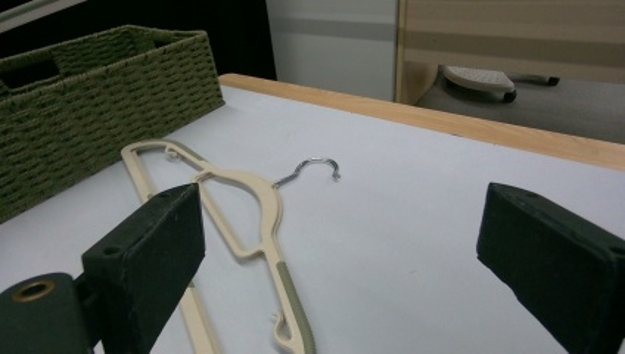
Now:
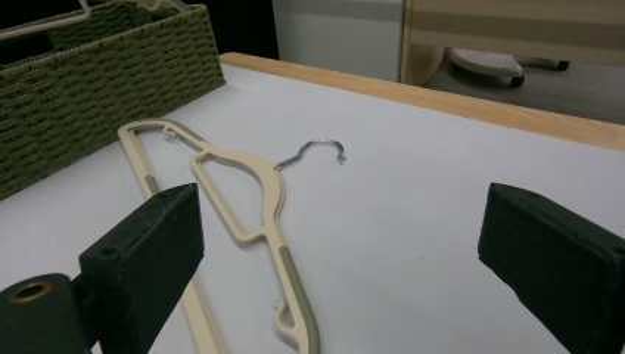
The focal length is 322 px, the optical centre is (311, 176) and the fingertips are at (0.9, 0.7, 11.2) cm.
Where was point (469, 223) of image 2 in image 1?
[463, 234]
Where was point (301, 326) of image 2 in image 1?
[298, 338]
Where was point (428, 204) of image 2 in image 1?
[421, 218]
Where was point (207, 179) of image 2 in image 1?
[207, 197]
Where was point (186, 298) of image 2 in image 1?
[187, 313]
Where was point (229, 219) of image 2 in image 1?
[228, 235]
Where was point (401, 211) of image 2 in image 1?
[395, 226]
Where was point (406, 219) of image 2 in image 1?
[399, 233]
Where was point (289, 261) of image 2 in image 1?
[286, 276]
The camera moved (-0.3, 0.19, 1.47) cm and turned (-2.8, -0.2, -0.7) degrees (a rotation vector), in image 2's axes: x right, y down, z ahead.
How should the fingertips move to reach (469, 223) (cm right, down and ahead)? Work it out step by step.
Match in image 1: (463, 234)
Lens distortion: small
With the camera's turn undone = (463, 234) rotated by (2.8, 0.2, 0.7) degrees = (463, 220)
Shift in x = 463 - 469 = -6 px, too small to triangulate
Estimated depth ≈ 26.9 cm
Right of the camera = (x - centre x) * depth / focal length = (469 - 311) * 26.9 / 322 = 13.2 cm
Down from the camera = (y - centre y) * depth / focal length = (223 - 176) * 26.9 / 322 = 3.9 cm
Offset = (right, down, depth) - fingertips = (13.2, 3.9, 26.9) - (0.9, 0.7, 11.2) = (12.3, 3.2, 15.7) cm
Would the fingertips close on that exact spot? no
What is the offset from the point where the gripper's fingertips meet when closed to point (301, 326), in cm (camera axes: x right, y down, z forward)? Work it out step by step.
Match in image 1: (298, 338)
Lens distortion: small
With the camera's turn undone = (298, 338) rotated by (2.8, 0.2, 0.7) degrees = (298, 319)
Shift in y = 319 - 326 = -7 px, too small to triangulate
Estimated depth ≈ 21.0 cm
Right of the camera = (x - centre x) * depth / focal length = (301 - 311) * 21.0 / 322 = -0.7 cm
Down from the camera = (y - centre y) * depth / focal length = (326 - 176) * 21.0 / 322 = 9.8 cm
Offset = (right, down, depth) - fingertips = (-0.7, 9.8, 21.0) - (0.9, 0.7, 11.2) = (-1.6, 9.1, 9.8) cm
Would the fingertips close on that exact spot? no
